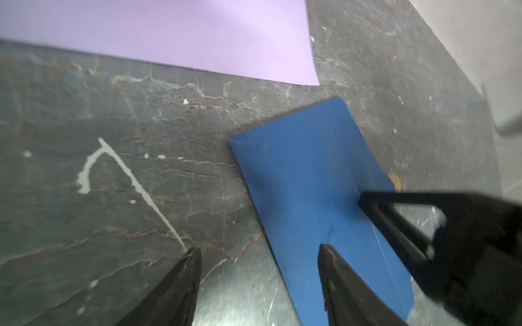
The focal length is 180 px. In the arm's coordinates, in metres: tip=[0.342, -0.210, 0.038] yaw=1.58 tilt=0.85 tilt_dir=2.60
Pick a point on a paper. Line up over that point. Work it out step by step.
Paper: pixel (307, 161)
Spot straight below the gripper: (241, 248)
Offset right in the image ≈ 0.058 m
Offset up in the image ≈ 0.058 m
Image right, in the arm's axes = (cos(yaw), sin(yaw)) = (cos(1.58), sin(1.58)) = (-0.009, 1.000)
Image up, in the arm's axes = (-sin(yaw), cos(yaw)) = (-1.000, -0.009)
Move = offset right × image right + offset up × image up = 0.058 × (-0.009, 1.000) + 0.058 × (-1.000, -0.009) = (-0.059, 0.057) m
Target = tip + move = (0.342, -0.210) + (-0.059, 0.057) = (0.283, -0.153) m
Distance to move = √((-0.059)² + 0.057²) = 0.082 m
Lined up already (within 0.02 m)? 0.082 ≥ 0.02, so no
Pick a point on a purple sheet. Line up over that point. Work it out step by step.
Purple sheet: pixel (249, 38)
Spot straight below the gripper: (241, 248)
Offset right in the image ≈ 0.000 m
Offset up in the image ≈ 0.144 m
Image right, in the arm's axes = (cos(yaw), sin(yaw)) = (cos(1.58), sin(1.58)) = (-0.009, 1.000)
Image up, in the arm's axes = (-sin(yaw), cos(yaw)) = (-1.000, -0.009)
Move = offset right × image right + offset up × image up = 0.000 × (-0.009, 1.000) + 0.144 × (-1.000, -0.009) = (-0.144, -0.001) m
Target = tip + move = (0.342, -0.210) + (-0.144, -0.001) = (0.198, -0.211) m
Distance to move = √((-0.144)² + (-0.001)²) = 0.144 m
Lined up already (within 0.02 m)? 0.144 ≥ 0.02, so no
